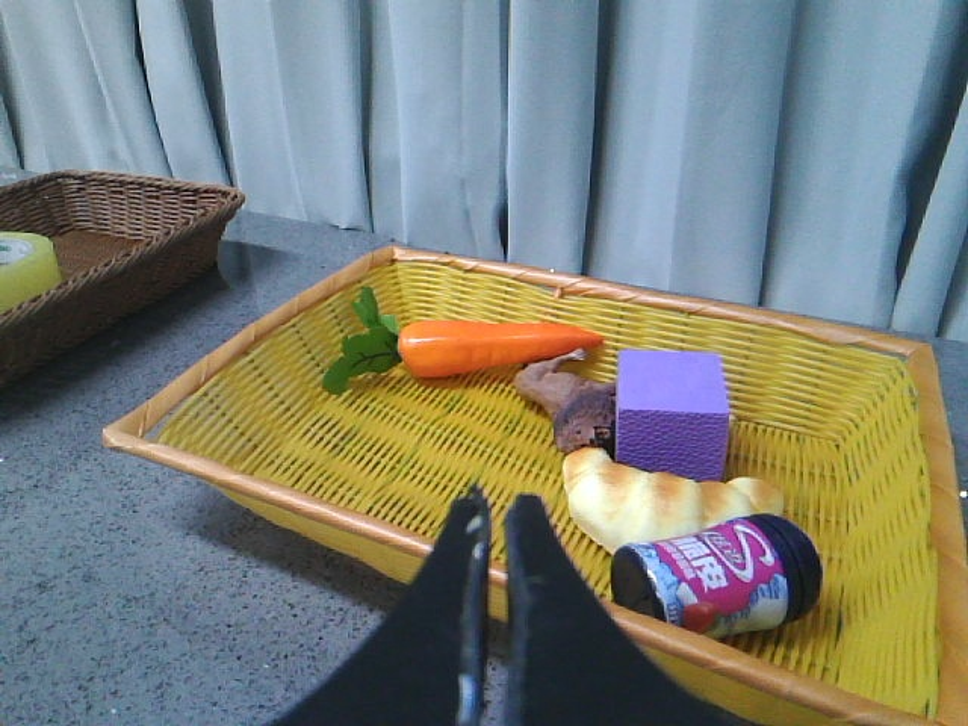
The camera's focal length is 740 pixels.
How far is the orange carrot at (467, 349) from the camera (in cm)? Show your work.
True size ≈ 12.3 cm
Opposite edges: (398, 349), (577, 349)
Size in pixels = 577 − 398 = 179 px
Distance = focal length × true size ÷ size in pixels = 740 × 12.3 ÷ 179 = 50.8 cm
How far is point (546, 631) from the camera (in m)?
0.076
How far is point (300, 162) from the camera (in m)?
0.788
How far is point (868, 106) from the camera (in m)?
0.566
